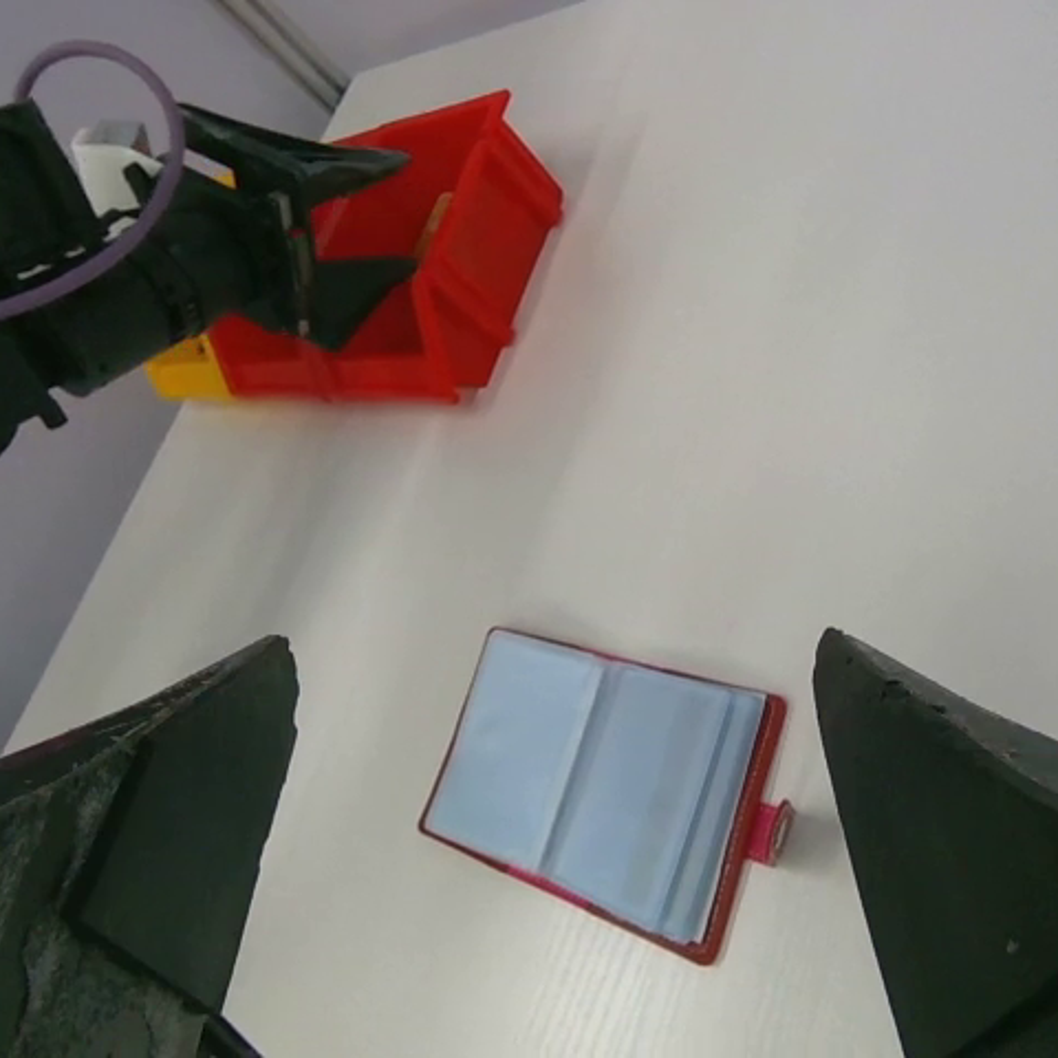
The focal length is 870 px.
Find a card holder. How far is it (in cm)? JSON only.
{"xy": [602, 776], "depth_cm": 36.4}
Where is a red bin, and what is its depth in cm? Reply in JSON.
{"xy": [430, 342], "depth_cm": 48.4}
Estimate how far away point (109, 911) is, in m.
0.087
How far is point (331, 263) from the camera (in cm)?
48.9
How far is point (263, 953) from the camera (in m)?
0.440
